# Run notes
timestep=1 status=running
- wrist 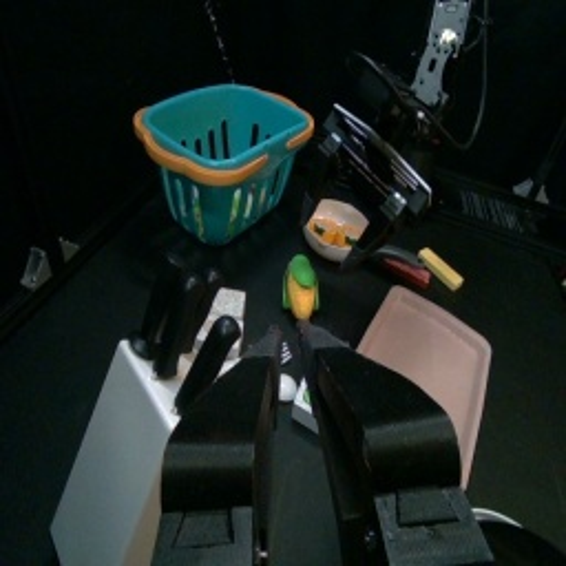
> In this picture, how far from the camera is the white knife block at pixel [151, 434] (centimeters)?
22.4
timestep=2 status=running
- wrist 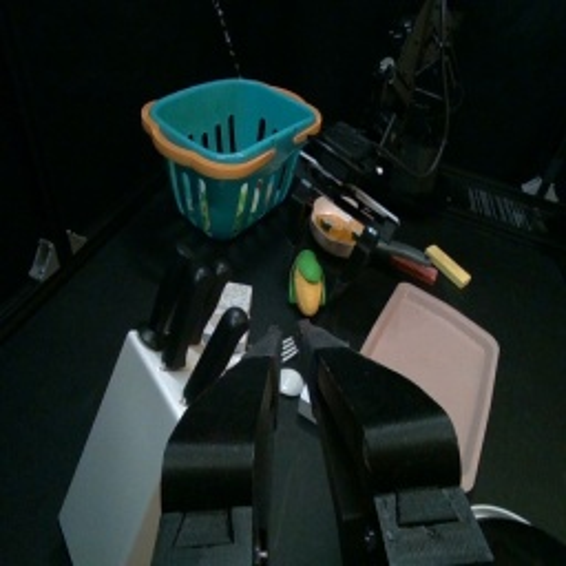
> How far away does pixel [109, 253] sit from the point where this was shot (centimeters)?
49.3
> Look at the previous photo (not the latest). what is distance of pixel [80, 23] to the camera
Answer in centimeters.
43.6
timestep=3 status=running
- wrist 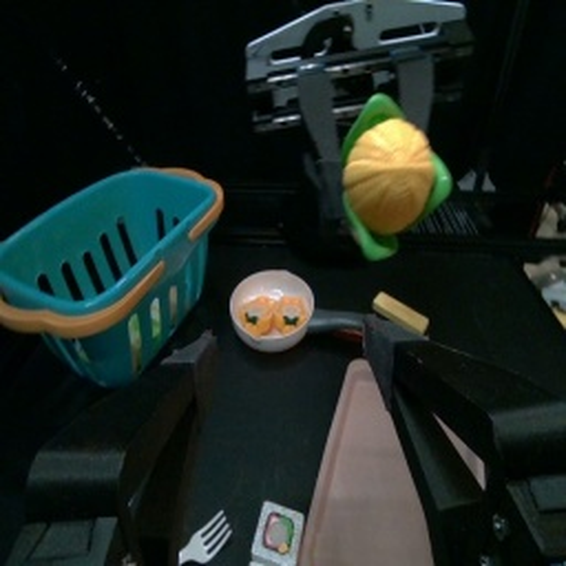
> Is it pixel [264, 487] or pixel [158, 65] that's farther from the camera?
pixel [158, 65]
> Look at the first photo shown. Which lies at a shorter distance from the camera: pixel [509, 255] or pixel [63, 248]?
pixel [63, 248]
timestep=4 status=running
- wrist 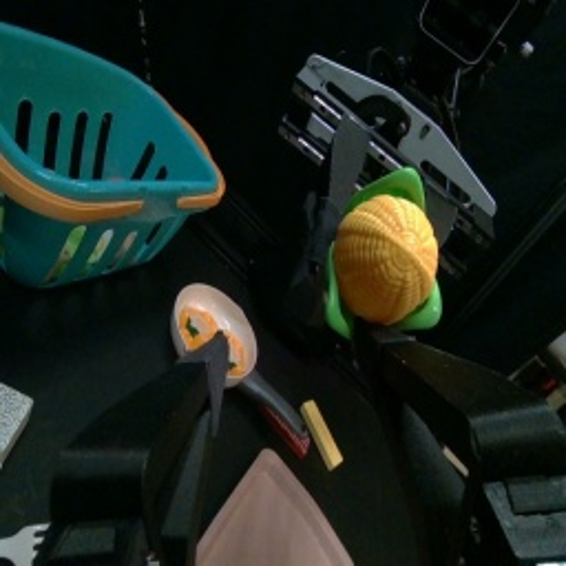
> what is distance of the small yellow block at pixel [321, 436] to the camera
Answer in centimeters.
47.8
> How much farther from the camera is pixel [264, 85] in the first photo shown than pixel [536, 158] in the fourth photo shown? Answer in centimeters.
22.7
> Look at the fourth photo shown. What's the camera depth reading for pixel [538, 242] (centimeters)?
64.3
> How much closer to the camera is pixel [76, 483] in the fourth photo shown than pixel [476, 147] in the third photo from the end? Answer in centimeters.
70.6
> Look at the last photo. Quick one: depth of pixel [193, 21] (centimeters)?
61.9
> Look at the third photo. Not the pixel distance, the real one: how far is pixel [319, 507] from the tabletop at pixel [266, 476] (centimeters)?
6.0
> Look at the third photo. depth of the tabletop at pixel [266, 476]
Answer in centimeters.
35.2
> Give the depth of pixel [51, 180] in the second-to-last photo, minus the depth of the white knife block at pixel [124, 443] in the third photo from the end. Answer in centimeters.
28.3
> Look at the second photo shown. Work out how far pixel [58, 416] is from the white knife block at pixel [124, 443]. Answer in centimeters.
15.4
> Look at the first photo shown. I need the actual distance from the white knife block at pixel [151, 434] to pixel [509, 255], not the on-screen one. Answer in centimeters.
67.1
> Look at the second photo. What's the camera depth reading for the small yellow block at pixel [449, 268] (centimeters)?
57.2
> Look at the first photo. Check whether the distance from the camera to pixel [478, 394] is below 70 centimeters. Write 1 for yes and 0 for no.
1
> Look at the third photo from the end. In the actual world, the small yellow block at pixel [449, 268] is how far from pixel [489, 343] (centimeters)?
12.9
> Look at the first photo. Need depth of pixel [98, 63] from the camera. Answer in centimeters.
47.1
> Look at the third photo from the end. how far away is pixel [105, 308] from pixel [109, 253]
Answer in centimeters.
8.6
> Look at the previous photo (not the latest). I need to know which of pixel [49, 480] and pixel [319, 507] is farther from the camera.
pixel [319, 507]
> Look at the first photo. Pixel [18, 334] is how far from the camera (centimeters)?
40.0
